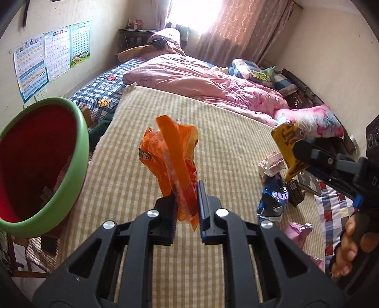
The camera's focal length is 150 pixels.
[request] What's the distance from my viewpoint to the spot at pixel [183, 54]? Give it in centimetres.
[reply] roughly 148 centimetres
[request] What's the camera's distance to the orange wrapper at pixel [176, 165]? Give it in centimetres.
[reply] roughly 10 centimetres
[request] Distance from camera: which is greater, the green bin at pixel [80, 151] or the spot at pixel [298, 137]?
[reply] the green bin at pixel [80, 151]
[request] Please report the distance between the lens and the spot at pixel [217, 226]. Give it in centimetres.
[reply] roughly 7 centimetres
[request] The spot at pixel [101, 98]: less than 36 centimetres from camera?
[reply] no
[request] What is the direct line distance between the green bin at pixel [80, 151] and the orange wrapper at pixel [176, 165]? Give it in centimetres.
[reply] roughly 14 centimetres
